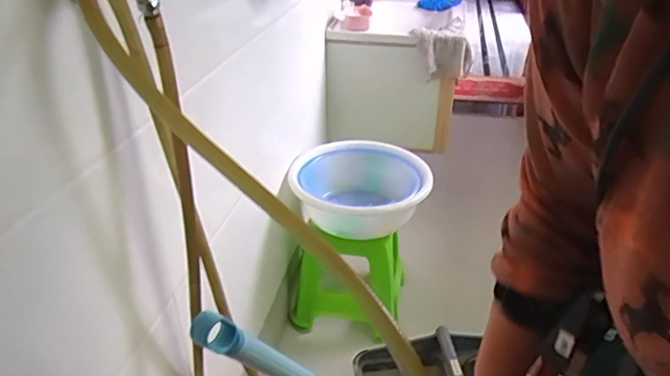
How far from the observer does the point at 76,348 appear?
2.085 ft

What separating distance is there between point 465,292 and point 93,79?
95.10 inches

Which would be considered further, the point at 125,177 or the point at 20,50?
the point at 125,177

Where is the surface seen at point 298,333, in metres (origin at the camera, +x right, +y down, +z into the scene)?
(-0.111, 0.446, 1.614)

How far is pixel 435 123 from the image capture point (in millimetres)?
1757

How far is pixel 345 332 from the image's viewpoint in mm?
1597

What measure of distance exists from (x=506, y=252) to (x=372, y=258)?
3.569ft

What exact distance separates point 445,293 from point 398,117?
1.360m

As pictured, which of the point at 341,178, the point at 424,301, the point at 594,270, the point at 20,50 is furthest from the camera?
the point at 424,301

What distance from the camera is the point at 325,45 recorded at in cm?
180.8

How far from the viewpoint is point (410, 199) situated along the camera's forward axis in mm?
1369

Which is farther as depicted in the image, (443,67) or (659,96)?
(443,67)

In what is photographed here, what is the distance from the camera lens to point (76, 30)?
24.99 inches

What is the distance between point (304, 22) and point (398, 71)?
1.123ft

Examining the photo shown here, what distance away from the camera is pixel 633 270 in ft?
0.814

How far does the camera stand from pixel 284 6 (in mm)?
1292

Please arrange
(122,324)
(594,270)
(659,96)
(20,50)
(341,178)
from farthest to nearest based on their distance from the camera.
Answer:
(341,178)
(122,324)
(20,50)
(594,270)
(659,96)

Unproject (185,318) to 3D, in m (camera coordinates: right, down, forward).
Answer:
(-0.256, 0.223, 0.912)

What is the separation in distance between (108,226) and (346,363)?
1.038m

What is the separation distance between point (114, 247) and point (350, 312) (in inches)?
39.41

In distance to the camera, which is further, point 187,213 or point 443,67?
point 443,67

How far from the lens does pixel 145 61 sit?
679mm

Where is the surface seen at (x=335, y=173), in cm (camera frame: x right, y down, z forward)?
(0.1, -4.3, 155.8)
